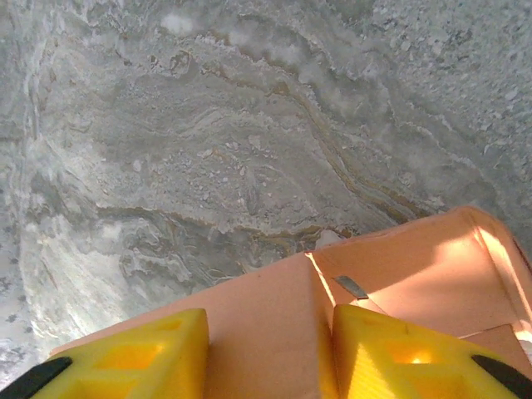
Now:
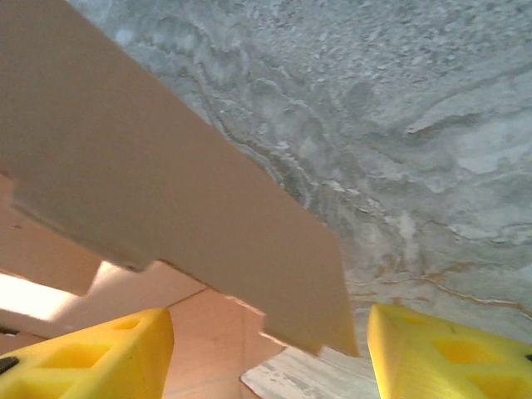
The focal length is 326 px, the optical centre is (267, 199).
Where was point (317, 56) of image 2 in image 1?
[497, 115]
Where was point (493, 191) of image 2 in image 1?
out of view
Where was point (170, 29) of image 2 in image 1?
[260, 32]
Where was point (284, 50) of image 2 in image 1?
[448, 97]
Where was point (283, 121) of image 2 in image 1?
[439, 177]
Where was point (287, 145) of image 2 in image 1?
[441, 203]
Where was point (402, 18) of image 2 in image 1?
out of view
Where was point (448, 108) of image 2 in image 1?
out of view
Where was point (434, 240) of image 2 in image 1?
out of view
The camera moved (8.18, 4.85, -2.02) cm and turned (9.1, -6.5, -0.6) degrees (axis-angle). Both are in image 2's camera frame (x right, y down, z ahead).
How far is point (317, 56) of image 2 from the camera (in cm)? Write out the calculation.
Match in image 1: (497, 115)
Lens distortion: small
Without the rotation = (497, 115) rotated by (-9.1, 6.5, 0.6) degrees = (550, 166)
Disparity in x = 550 - 317 = 233 px
Pixels from centre = 550 - 267 = 283 px
Depth = (focal length * move right - pixels from centre * move ahead) / disparity = (326 * 8.18 - 283 * (-2.02)) / 233 = (2666.68 - (-571.66)) / 233 = 3238.34 / 233 = 13.9 cm
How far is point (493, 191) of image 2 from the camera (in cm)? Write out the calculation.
Match in image 1: out of view, so can't triangulate
Depth by eye ≈ 9.6 cm
